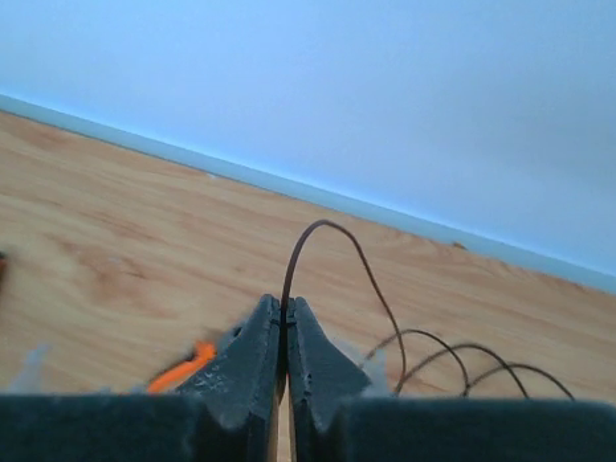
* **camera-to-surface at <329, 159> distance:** 51.9 cm
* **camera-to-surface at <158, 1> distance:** 41.1 cm
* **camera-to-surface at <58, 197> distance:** 57.3 cm
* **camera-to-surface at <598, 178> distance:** 41.2 cm
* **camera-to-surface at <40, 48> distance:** 52.9 cm
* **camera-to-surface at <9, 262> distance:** 53.8 cm
